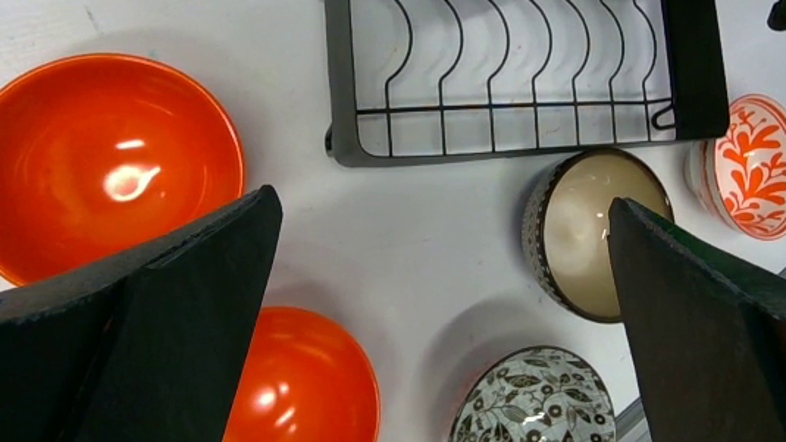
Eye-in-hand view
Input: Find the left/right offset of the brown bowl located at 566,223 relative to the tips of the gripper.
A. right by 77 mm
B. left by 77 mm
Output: A
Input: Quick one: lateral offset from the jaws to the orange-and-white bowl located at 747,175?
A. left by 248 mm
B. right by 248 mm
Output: B
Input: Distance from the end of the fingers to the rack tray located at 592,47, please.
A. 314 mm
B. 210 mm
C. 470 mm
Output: A
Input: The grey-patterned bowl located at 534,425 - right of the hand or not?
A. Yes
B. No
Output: A
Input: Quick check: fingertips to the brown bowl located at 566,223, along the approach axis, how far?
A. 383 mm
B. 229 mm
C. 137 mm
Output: C
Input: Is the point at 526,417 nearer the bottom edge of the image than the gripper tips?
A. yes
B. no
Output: A
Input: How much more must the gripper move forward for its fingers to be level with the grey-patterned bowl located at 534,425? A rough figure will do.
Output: 15 mm
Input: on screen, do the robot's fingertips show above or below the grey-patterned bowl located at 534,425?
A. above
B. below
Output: A
